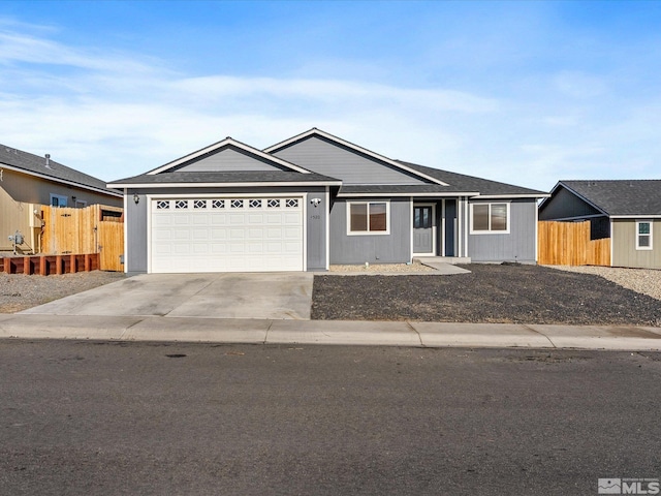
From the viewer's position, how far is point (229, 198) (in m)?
17.8

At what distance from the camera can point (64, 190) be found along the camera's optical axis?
23.8 m

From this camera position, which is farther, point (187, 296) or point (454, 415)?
point (187, 296)

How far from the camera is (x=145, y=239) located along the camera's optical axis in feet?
58.0

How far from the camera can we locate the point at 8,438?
15.2ft

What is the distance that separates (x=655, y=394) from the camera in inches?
247

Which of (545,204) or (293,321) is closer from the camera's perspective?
(293,321)

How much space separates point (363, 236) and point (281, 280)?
6636 mm

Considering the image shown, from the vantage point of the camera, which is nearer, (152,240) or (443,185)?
(152,240)

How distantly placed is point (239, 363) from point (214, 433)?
2.67 meters

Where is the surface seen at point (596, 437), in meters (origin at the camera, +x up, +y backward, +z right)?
(-1.73, -4.89, 2.42)

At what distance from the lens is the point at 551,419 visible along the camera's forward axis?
17.7 feet

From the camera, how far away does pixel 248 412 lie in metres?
5.42

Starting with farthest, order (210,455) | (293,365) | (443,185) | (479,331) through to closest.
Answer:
(443,185), (479,331), (293,365), (210,455)

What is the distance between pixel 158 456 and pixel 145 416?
1004mm

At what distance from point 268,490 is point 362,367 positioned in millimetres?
3661

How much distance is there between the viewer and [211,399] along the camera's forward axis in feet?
19.1

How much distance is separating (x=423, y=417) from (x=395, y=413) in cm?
30

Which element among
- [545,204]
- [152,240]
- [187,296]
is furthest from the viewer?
[545,204]

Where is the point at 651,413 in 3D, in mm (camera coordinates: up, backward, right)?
(-1723, -5578, 3332)

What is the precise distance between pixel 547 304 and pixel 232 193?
403 inches

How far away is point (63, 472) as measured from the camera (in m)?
4.00

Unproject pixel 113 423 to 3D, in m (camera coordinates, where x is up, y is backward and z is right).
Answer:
(-1.64, -5.04, -2.04)
